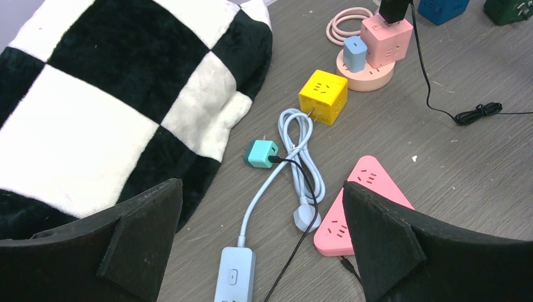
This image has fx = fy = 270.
The side of the image the teal adapter must move toward to reach the pink triangular power strip is the right.
Comparing the light blue plug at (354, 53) and the yellow cube socket at (322, 95), the object at the greater distance from the gripper's fingertips is the light blue plug.
In this photo, the way the teal adapter must go, left or right, to reach the pink cube socket at (385, 38) is right.
Toward the pink cube socket at (385, 38), the yellow cube socket at (322, 95) must move in the image in this vertical direction: up.
